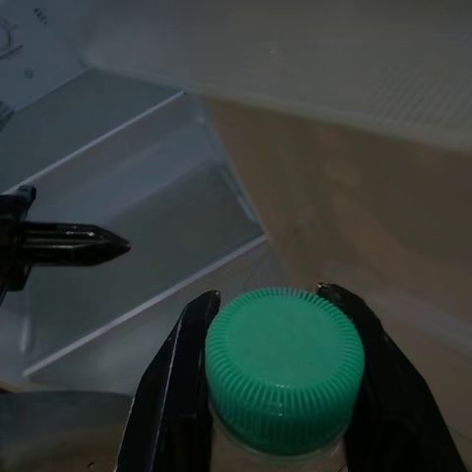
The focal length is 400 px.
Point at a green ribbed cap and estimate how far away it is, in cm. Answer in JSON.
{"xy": [285, 351], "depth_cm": 6.9}
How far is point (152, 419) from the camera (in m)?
0.065
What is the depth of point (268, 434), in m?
0.065
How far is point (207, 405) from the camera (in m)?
0.071
